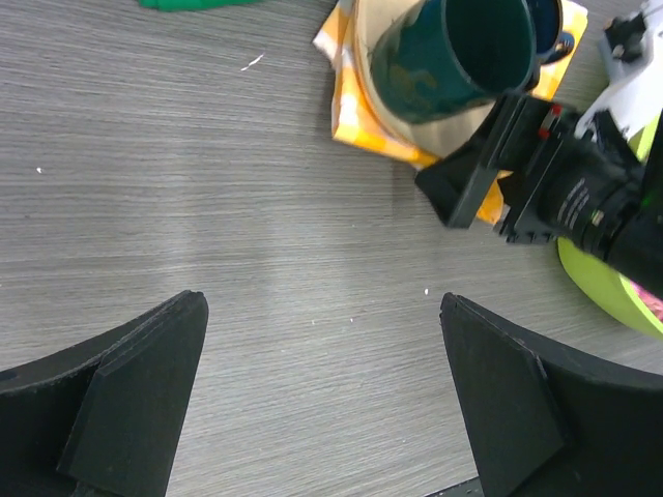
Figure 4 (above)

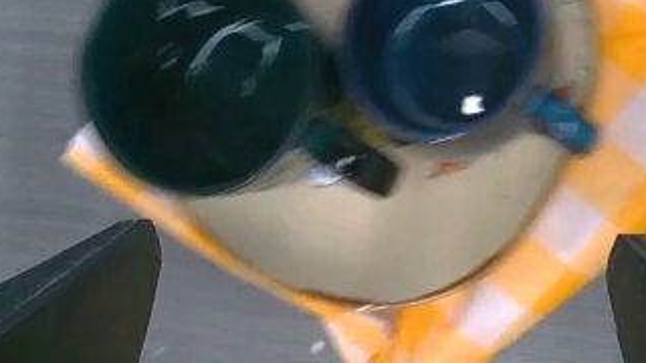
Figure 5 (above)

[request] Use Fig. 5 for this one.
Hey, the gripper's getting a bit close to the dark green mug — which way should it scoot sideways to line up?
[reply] left
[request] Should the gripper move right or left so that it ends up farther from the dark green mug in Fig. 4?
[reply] left
